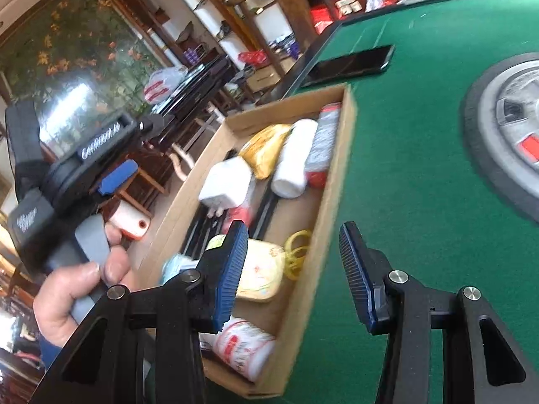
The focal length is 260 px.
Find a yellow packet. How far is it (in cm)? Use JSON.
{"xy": [261, 151], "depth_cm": 26.7}
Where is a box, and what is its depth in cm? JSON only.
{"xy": [291, 316], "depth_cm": 14.3}
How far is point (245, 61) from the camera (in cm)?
259.3
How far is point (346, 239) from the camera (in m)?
0.10
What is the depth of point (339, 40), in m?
0.50
